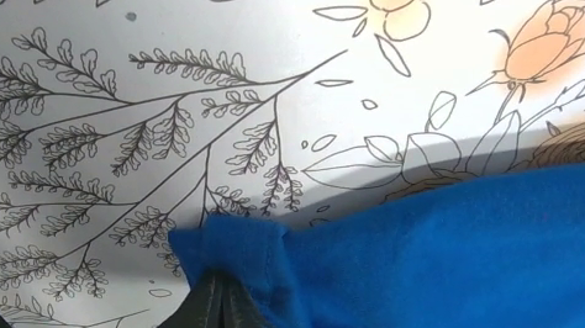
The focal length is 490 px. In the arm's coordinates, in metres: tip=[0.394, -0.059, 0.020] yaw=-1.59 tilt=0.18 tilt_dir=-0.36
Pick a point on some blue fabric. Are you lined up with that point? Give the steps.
Blue fabric: at (500, 271)
Going straight down, the gripper lands at: (221, 277)
Error right in the picture ≈ 0.079 m
Error up in the picture ≈ 0.013 m
Picture right, in the arm's axes = (cos(yaw), sin(yaw)) = (cos(-1.59), sin(-1.59)) = (-0.019, -1.000)
Picture up, in the arm's axes = (-sin(yaw), cos(yaw)) = (1.000, -0.019)
Move = error right × picture right + error up × picture up = 0.079 × (-0.019, -1.000) + 0.013 × (1.000, -0.019) = (0.011, -0.079) m
Goal = tip + move = (0.394, -0.059) + (0.011, -0.079) = (0.405, -0.138) m
Distance to move = √(0.011² + (-0.079)²) = 0.080 m
Lined up (within 0.02 m)? 0.080 ≥ 0.02, so no
